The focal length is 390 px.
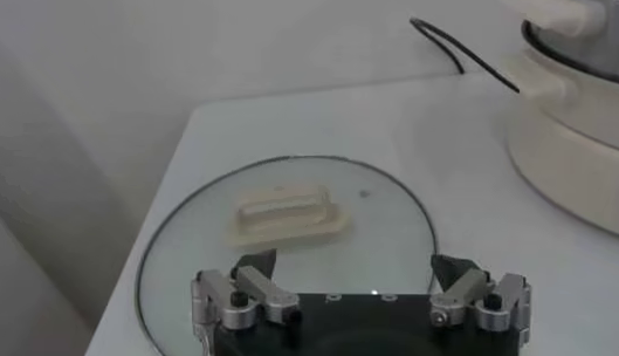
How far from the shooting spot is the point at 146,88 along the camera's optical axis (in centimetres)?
61.3

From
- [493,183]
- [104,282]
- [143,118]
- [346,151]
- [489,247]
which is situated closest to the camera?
[489,247]

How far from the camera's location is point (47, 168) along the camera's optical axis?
67.8cm

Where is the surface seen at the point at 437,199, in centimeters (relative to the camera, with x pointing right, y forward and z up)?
(13.8, 40.6, -2.3)

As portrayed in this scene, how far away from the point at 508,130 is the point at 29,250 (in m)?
0.87

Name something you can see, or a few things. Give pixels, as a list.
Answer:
- black cord (489,69)

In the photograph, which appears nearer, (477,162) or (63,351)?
(477,162)

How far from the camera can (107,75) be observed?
0.60 meters

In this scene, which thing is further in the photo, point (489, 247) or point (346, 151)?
point (346, 151)

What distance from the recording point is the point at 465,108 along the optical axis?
1.807ft

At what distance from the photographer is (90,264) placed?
817 millimetres

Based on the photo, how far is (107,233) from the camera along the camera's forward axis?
771 mm

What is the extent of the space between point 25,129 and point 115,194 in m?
0.17

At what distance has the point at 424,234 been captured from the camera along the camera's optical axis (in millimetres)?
363

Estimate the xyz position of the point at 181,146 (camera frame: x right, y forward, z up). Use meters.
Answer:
(-0.175, 0.542, 0.043)

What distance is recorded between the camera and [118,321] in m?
0.34

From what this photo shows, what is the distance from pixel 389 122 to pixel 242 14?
264mm

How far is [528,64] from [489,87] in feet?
0.87
